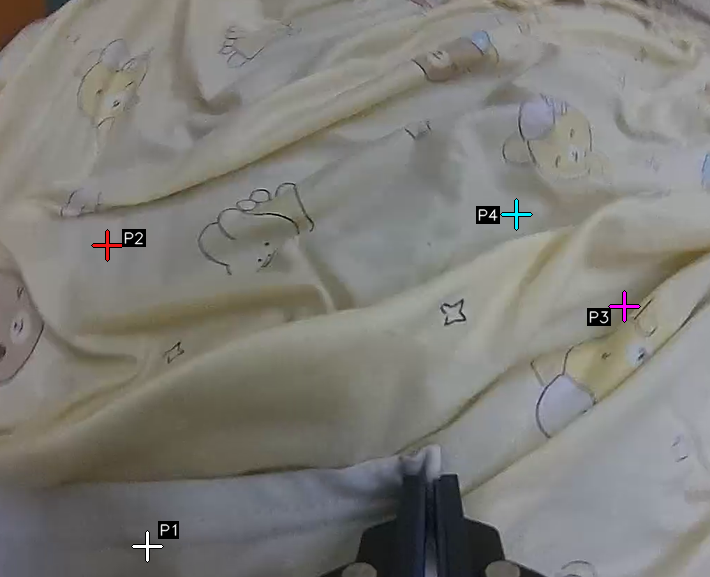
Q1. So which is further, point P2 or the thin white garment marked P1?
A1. Point P2

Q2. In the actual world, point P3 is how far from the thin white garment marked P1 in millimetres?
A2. 191 mm

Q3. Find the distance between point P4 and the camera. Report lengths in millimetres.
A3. 159 mm

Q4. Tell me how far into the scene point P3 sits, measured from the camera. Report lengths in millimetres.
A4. 146 mm

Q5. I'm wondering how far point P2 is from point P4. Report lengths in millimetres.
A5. 166 mm

